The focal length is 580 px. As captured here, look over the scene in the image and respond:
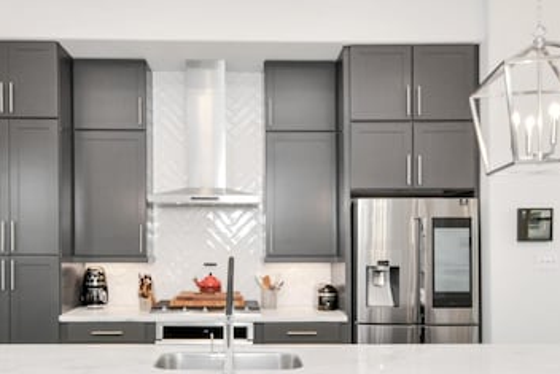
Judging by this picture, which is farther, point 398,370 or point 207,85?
point 207,85

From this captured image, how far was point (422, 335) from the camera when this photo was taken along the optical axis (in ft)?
12.2

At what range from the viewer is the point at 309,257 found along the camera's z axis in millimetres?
4157

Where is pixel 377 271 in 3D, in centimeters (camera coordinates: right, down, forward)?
(63, 55, 378)

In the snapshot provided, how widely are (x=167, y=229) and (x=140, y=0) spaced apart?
1668 millimetres

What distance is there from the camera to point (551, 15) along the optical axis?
3.92m

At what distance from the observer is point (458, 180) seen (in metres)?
3.99

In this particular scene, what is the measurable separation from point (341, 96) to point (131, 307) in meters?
2.20

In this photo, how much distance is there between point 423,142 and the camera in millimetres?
3994

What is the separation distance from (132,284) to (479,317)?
8.24 ft

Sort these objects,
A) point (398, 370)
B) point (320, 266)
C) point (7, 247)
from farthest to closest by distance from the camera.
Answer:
point (320, 266) → point (7, 247) → point (398, 370)

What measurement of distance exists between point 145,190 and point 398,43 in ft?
6.56

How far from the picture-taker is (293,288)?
448 centimetres

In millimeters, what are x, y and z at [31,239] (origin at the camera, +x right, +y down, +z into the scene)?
(-1643, 346, 3695)

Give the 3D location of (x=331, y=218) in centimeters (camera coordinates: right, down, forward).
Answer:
(37, 23, 419)

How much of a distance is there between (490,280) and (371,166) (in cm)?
106

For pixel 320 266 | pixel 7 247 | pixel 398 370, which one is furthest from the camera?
pixel 320 266

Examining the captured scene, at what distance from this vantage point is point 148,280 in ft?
14.0

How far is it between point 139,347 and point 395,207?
1970 mm

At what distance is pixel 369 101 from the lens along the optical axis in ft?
13.1

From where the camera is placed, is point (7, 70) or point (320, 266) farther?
point (320, 266)

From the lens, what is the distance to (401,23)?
3948mm

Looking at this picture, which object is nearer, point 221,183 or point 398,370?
point 398,370
